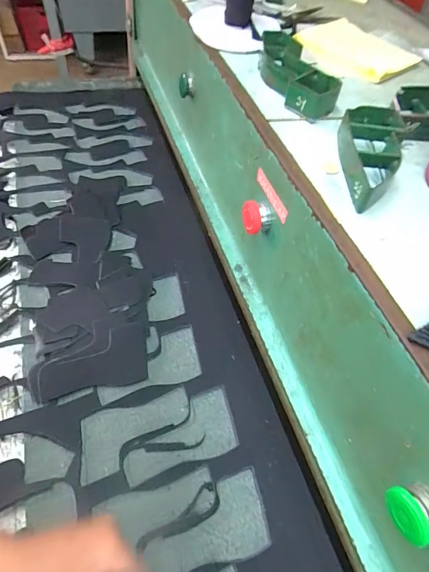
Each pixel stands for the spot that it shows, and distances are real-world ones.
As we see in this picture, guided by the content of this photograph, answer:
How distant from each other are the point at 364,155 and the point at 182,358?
0.370 meters

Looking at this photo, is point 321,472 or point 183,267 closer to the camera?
point 321,472

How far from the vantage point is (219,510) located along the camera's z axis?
0.459m

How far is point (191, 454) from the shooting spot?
492mm

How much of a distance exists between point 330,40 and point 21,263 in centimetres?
62.1

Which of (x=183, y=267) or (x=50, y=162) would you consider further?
(x=50, y=162)

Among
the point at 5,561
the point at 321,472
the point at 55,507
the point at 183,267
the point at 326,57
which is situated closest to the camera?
the point at 5,561

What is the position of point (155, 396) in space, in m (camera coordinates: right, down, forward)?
(-0.084, 0.158, 0.530)

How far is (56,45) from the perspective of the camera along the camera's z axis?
112.2 cm

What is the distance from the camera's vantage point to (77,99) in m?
1.004

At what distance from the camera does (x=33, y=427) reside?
490 mm

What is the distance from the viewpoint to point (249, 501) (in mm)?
465

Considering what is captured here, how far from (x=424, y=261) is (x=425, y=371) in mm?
145

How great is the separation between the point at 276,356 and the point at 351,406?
0.427ft

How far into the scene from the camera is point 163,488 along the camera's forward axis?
0.467 m

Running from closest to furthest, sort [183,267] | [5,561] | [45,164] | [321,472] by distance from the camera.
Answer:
1. [5,561]
2. [321,472]
3. [183,267]
4. [45,164]

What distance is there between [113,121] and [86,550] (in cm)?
88.1

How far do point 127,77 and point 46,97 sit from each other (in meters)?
0.225

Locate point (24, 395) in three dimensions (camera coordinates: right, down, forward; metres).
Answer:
(-0.275, 0.159, 0.538)

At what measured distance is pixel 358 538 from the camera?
36.7 cm

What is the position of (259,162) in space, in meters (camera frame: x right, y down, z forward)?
(0.052, -0.143, 0.429)

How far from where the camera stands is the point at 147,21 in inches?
30.87

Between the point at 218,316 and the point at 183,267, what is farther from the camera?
the point at 183,267
